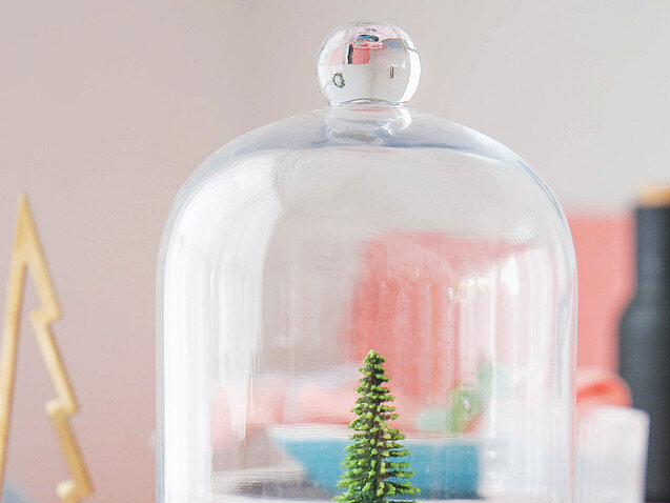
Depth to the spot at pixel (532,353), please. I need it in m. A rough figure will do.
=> 0.61 meters
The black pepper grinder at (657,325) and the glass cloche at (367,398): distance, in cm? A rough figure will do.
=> 81 centimeters
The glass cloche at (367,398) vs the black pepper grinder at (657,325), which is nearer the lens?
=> The glass cloche
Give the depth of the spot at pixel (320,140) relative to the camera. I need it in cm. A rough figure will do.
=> 60 centimeters
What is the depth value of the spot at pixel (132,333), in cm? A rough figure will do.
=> 129 centimeters
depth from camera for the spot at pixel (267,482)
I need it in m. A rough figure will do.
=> 0.59 meters
